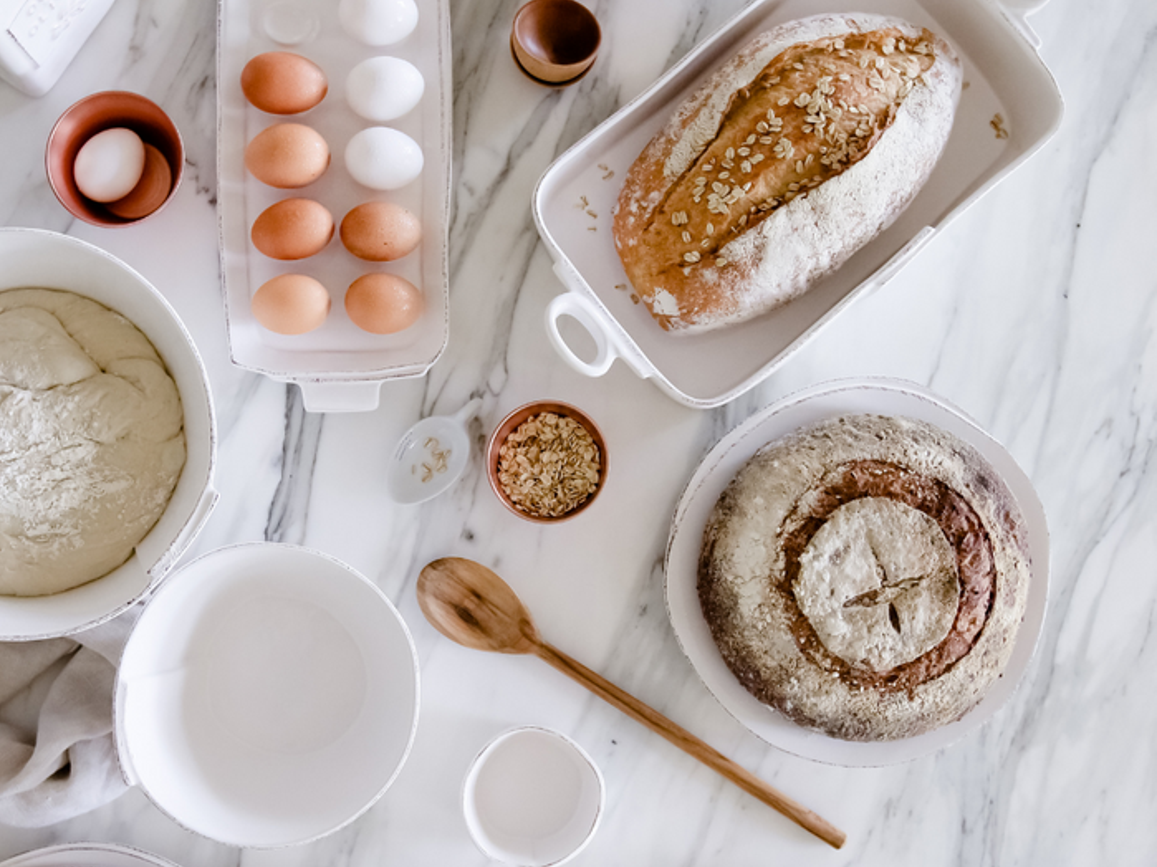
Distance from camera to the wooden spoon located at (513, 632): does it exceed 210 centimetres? no
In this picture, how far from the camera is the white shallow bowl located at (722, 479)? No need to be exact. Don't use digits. ninety-two centimetres
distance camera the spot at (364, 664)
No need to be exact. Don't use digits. eighty-nine centimetres
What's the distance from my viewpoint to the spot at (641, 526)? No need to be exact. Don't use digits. ninety-four centimetres
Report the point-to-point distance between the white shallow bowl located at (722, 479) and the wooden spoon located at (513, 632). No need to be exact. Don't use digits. seventeen centimetres
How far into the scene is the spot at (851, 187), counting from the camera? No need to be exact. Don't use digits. eighty-six centimetres
